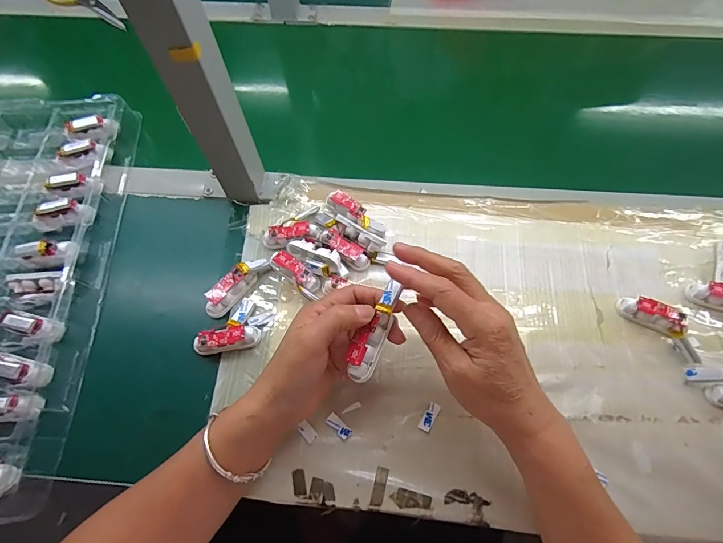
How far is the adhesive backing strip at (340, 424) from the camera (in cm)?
34.3
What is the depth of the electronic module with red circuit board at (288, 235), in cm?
41.9
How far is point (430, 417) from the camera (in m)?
0.34
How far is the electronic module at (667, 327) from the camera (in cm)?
37.1
